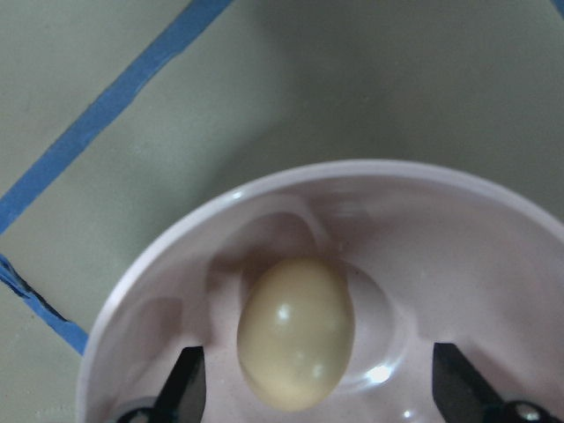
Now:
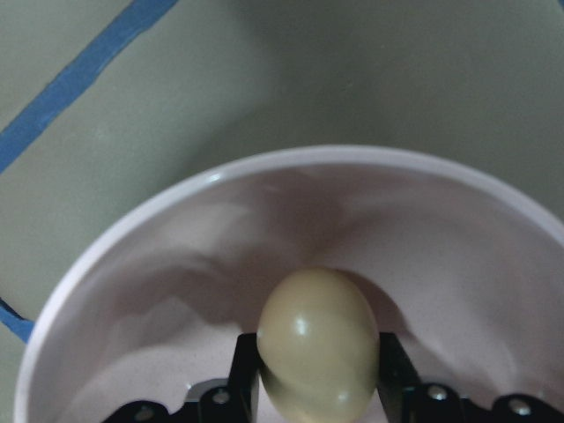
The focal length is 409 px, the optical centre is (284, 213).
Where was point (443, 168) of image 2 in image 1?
[455, 175]
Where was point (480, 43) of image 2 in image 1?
[488, 58]
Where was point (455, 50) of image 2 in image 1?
[464, 65]
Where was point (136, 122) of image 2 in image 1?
[169, 137]
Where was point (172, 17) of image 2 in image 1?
[202, 41]
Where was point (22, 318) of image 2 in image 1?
[65, 320]
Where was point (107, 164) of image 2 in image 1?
[143, 176]
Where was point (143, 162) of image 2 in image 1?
[175, 174]
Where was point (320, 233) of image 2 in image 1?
[340, 238]
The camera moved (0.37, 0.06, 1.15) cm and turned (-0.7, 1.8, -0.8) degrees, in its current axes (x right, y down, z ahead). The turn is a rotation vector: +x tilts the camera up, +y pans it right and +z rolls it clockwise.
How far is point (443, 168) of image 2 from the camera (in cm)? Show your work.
In image 1: (455, 175)
Lens distortion: small
With the camera's turn undone = (455, 175) rotated by (0.7, -1.8, 0.8) degrees = (441, 173)
Shift in y = 173 - 168 = 5 px, too small to triangulate
Estimated depth: about 15.2 cm
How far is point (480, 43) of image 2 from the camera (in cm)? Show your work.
In image 1: (488, 58)
Lens distortion: small
With the camera's turn undone = (488, 58) rotated by (0.7, -1.8, 0.8) degrees = (475, 57)
Shift in y = 57 - 43 = 14 px
Pixels from centre = 57 - 213 = -156 px
Depth = (focal length * move down - pixels from centre * move ahead) / shift = (409 * 0.06 - (-156) * 1.15) / 14 = (24.54 - (-179.4)) / 14 = 203.94 / 14 = 14.6 cm
